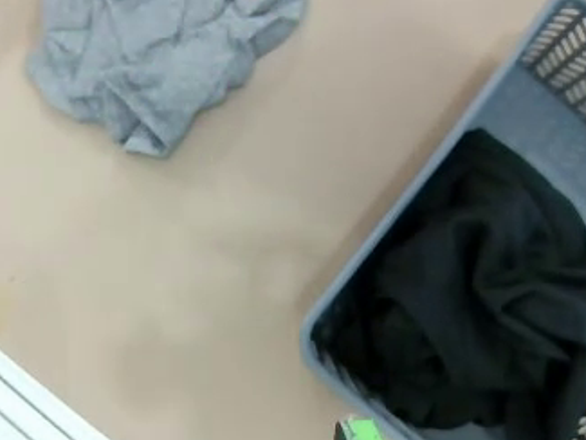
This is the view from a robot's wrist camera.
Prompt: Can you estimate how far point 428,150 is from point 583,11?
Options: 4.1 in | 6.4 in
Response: 6.4 in

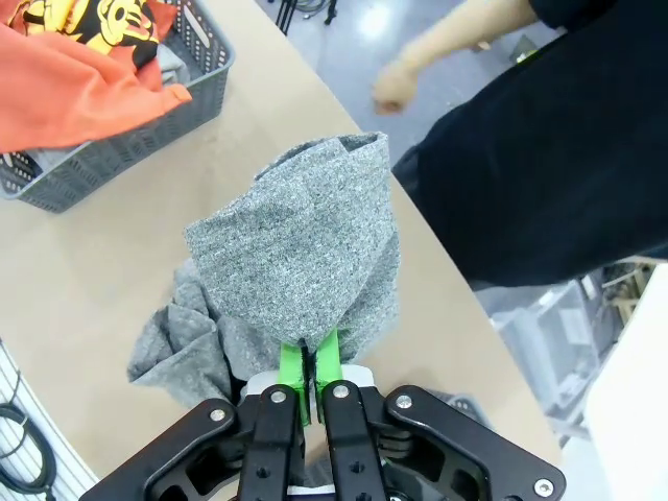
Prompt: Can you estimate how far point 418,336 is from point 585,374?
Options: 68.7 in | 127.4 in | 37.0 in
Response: 68.7 in

